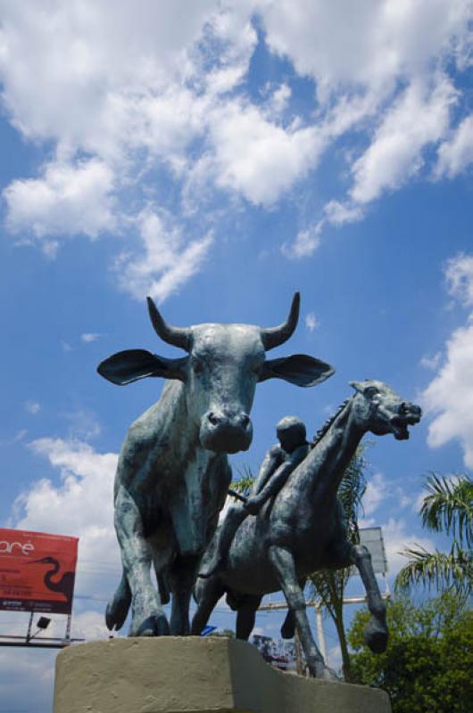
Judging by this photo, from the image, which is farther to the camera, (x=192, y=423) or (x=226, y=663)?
(x=192, y=423)

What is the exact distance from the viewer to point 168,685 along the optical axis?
103 inches

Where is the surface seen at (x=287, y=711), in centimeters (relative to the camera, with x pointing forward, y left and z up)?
(330, -25, -171)

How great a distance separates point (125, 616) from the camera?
4.02 m

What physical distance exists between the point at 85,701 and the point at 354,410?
385 centimetres

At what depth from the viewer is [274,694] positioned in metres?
3.19

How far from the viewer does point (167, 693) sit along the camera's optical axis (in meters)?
2.60

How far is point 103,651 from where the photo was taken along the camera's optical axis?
2715 mm

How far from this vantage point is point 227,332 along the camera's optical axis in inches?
146

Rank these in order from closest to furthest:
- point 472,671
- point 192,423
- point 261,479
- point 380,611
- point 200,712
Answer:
point 200,712 → point 192,423 → point 380,611 → point 261,479 → point 472,671

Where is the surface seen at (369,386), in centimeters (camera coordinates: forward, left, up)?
(602, -117, -26)

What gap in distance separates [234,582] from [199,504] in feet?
9.73

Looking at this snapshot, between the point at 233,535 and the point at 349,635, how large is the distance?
28.8 ft

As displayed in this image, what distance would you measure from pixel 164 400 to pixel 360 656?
10.5 meters

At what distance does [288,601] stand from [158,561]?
1.71 meters

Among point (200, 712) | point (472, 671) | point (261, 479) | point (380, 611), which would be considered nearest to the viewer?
point (200, 712)

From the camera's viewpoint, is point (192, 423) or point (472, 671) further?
point (472, 671)

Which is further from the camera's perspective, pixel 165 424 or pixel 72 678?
pixel 165 424

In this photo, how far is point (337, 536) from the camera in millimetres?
5961

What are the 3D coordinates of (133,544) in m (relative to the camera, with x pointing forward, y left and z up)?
(3.70, 0.56, -1.01)

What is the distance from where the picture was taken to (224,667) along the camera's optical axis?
267cm

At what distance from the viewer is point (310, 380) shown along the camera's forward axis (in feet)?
14.5

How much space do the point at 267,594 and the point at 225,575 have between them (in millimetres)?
478
